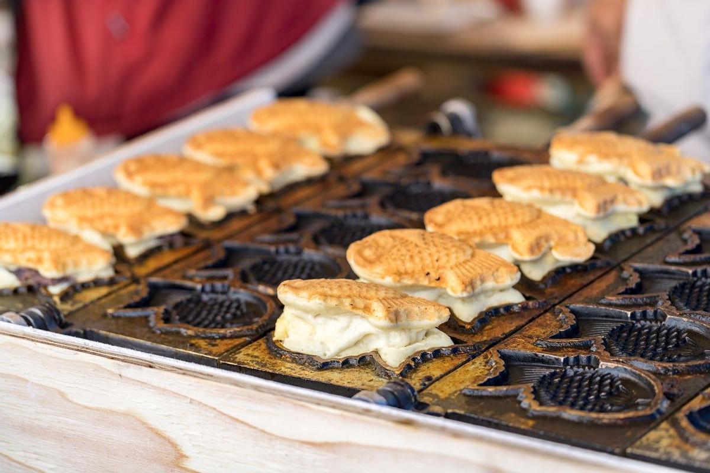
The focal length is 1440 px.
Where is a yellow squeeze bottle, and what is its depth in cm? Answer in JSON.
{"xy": [68, 141], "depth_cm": 196.1}
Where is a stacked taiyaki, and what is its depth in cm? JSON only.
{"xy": [436, 269], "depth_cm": 108.1}
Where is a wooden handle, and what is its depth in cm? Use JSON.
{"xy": [606, 114], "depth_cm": 150.7}
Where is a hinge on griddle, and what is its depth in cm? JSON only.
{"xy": [391, 395], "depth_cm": 95.2}
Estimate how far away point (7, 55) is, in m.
2.098
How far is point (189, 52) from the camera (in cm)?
209.2
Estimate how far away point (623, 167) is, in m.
1.273
